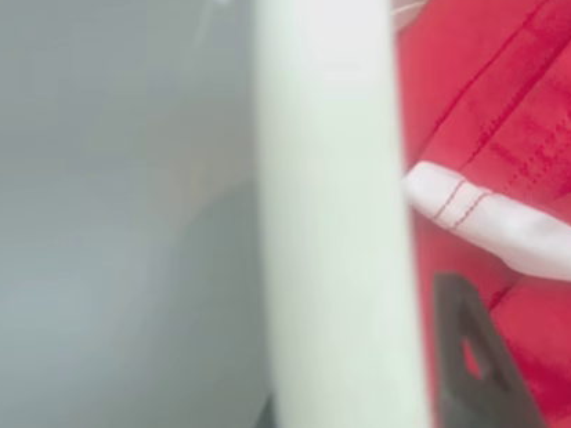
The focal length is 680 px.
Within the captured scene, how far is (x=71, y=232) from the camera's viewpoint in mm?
225

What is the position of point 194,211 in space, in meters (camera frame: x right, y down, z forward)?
(-0.027, 0.000, 0.220)

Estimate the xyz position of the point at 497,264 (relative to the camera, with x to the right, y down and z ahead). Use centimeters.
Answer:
(5.9, 1.4, 18.2)

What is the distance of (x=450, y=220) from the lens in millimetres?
175

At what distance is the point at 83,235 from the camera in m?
0.224

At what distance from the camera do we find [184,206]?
0.222m

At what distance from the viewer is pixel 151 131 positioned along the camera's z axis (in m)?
0.229

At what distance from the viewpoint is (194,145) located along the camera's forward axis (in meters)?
0.224

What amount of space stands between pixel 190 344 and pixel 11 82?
101 mm

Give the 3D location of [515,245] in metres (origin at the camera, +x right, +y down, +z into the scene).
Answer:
(0.060, 0.008, 0.168)

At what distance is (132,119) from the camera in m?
0.231

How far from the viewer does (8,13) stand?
23.4 cm

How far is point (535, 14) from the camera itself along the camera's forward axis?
18.6 cm

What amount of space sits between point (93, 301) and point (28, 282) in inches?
0.79
